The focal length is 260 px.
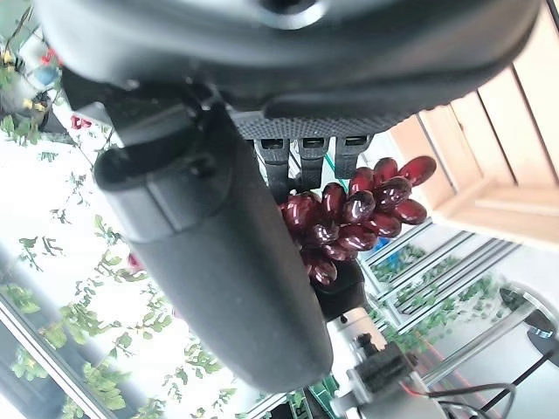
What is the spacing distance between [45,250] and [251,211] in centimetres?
123.4

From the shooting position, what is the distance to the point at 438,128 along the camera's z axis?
0.499 metres

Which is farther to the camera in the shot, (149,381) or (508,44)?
(149,381)

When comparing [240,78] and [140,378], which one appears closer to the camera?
[240,78]

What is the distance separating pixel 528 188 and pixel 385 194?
398mm

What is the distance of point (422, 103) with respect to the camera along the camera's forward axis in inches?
2.33

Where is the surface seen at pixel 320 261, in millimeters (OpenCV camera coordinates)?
(30, 32, 188)

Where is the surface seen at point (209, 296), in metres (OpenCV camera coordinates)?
(-0.018, 0.020, 0.067)

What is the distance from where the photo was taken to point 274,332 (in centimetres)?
7.5

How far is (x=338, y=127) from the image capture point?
0.076m

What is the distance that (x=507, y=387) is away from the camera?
269 millimetres

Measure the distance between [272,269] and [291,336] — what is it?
2.2 cm

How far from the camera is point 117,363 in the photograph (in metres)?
0.962

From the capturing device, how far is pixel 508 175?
450 mm

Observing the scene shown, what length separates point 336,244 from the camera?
0.609 ft

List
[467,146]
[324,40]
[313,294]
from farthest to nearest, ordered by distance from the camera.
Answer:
[467,146] → [313,294] → [324,40]

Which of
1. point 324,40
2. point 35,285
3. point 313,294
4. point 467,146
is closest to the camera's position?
point 324,40

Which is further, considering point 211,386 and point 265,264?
point 211,386

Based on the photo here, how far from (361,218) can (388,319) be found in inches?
39.26

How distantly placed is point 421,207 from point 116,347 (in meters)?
1.157

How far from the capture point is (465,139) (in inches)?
19.55

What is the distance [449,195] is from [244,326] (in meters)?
0.563

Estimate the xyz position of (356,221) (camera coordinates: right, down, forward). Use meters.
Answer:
(0.053, 0.003, 0.180)
